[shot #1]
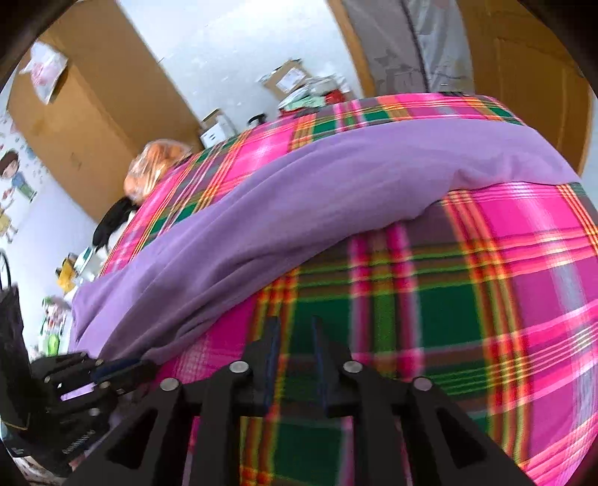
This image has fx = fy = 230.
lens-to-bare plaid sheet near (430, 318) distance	10.6 cm
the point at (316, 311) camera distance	13.7 cm
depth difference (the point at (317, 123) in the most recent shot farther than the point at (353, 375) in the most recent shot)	22.5 cm
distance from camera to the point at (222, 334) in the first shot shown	15.3 cm
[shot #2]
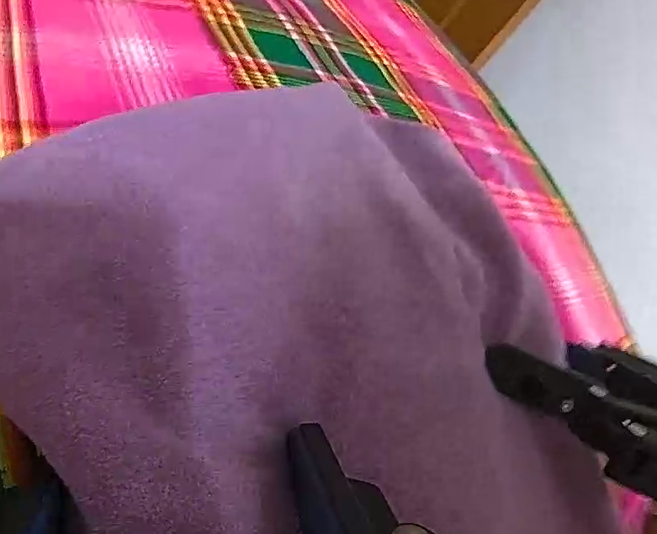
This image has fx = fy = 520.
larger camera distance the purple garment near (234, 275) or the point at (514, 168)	the point at (514, 168)
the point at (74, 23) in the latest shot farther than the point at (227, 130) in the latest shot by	6.0 cm
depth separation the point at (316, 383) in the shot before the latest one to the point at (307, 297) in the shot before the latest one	3.4 cm
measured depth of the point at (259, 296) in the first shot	15.9 cm
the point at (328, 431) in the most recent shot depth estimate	12.9 cm
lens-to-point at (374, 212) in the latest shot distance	17.5 cm
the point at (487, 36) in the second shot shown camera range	111.8 cm
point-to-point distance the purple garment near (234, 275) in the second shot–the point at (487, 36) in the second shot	121.0 cm
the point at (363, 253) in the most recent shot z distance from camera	16.3 cm
